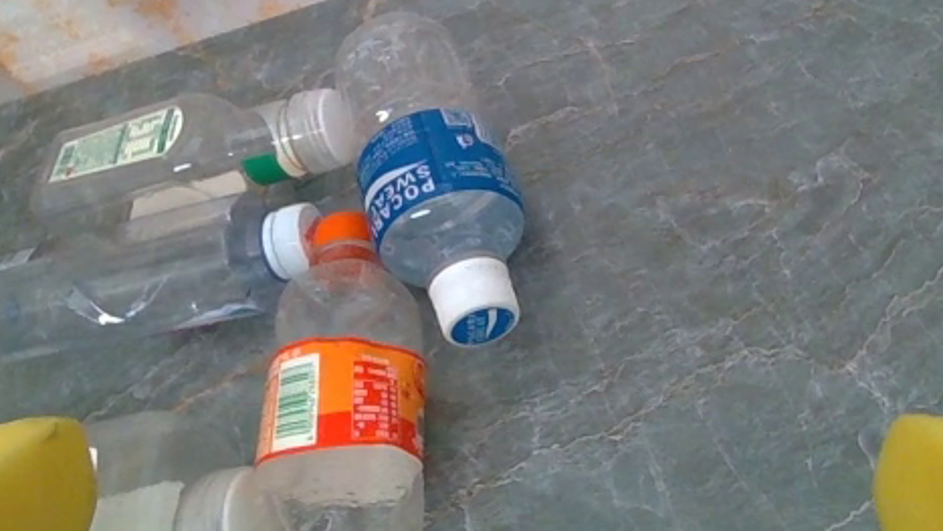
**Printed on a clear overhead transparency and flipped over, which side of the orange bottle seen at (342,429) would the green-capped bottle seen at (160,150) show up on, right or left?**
right

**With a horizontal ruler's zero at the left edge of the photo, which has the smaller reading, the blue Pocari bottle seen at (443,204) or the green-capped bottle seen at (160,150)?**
the green-capped bottle

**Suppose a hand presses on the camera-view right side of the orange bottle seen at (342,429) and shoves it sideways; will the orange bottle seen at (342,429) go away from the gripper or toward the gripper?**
away from the gripper

